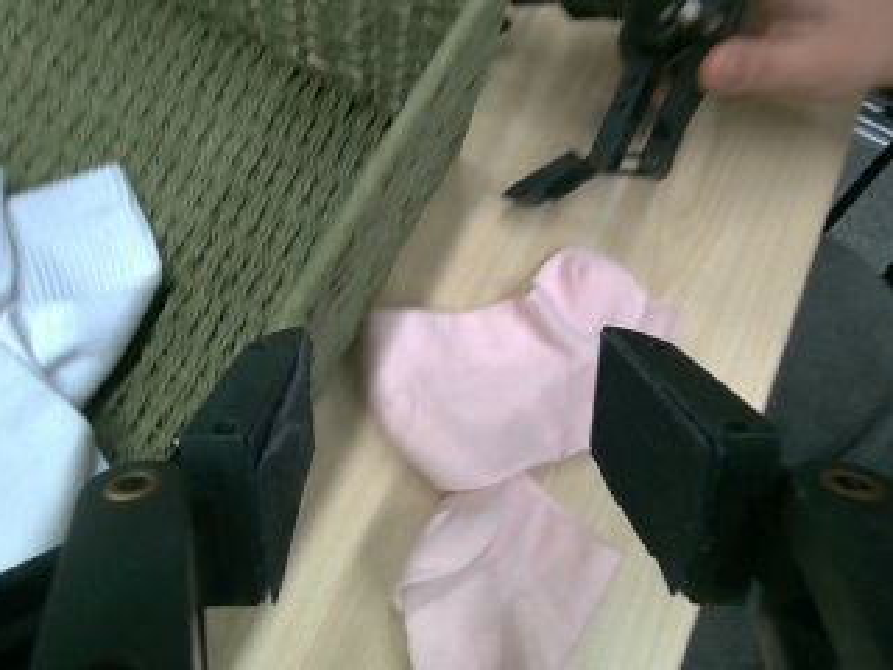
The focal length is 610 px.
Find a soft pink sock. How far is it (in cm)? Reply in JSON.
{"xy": [484, 372], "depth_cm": 27.9}
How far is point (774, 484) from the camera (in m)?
0.071
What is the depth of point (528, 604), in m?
0.255
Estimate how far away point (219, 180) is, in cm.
28.2
